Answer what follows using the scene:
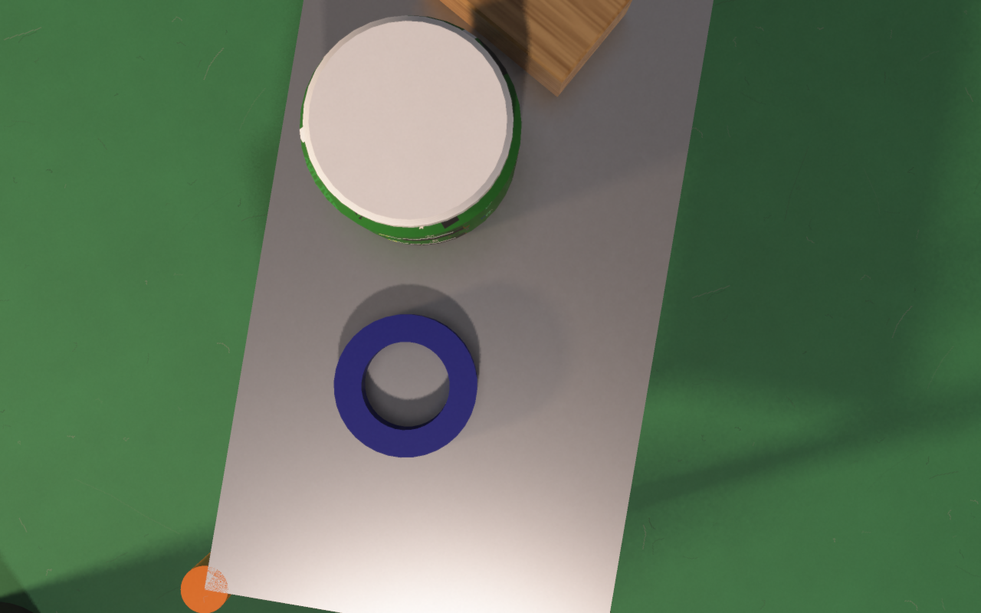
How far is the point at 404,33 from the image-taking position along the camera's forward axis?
565mm

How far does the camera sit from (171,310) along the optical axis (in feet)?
3.620

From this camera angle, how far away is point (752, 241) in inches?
43.43

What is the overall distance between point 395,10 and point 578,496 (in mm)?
194

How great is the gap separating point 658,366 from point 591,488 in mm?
431

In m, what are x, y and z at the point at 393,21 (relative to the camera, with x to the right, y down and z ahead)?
(-0.030, -0.088, 0.565)

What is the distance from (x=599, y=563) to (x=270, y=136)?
500mm

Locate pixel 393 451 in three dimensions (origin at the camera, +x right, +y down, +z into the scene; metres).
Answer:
(-0.035, 0.053, 0.659)

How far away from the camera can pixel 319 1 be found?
67.8cm

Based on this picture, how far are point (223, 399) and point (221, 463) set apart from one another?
0.127ft

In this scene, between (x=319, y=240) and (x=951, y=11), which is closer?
(x=319, y=240)

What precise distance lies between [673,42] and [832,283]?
0.456 m

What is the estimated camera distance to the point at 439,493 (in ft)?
2.225

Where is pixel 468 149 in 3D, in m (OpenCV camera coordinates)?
(-0.007, -0.049, 0.565)

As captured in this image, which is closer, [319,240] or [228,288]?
[319,240]

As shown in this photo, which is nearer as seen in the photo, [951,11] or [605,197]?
[605,197]

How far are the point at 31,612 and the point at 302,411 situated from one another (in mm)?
494

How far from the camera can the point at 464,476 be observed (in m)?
0.678

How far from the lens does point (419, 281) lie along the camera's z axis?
0.678m

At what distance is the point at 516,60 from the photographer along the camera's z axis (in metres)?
0.669

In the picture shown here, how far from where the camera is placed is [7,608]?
3.570 feet
